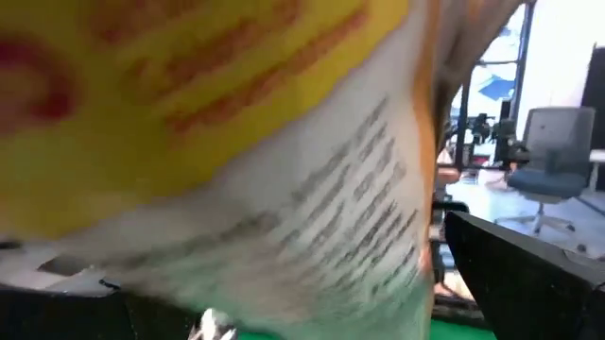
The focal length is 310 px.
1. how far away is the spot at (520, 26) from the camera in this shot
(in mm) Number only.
3465
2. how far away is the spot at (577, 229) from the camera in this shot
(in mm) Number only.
2838
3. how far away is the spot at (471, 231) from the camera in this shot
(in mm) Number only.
93
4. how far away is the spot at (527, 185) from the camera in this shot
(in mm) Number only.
2811
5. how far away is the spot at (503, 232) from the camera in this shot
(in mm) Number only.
85
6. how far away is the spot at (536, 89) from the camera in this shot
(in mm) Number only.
3465
